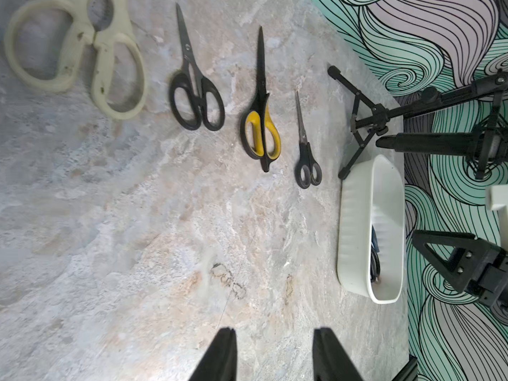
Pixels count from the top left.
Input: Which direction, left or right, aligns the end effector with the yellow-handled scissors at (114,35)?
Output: left
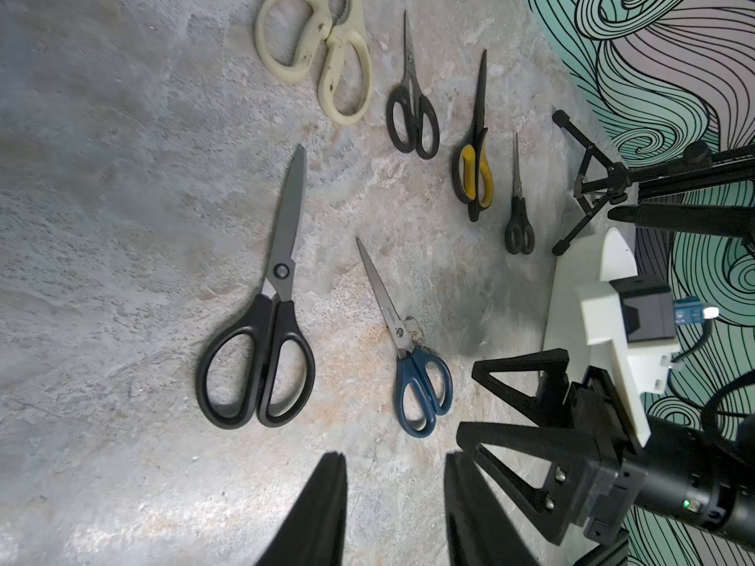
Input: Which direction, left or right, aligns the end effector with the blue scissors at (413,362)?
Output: right
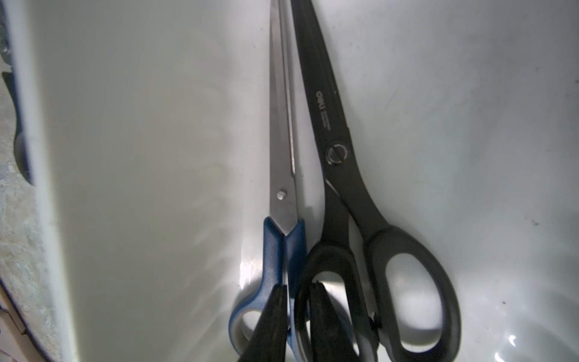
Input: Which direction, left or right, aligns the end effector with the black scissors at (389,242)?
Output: right
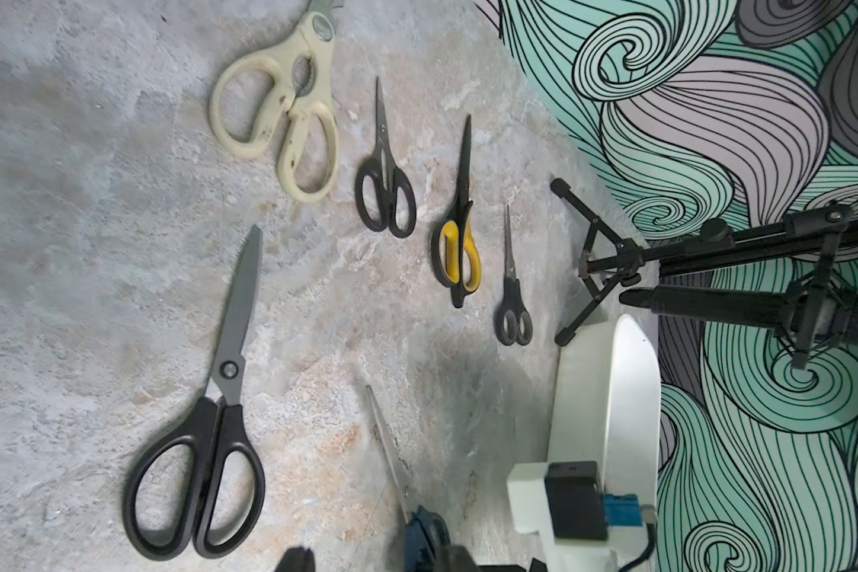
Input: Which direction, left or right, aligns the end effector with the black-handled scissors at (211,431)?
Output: left
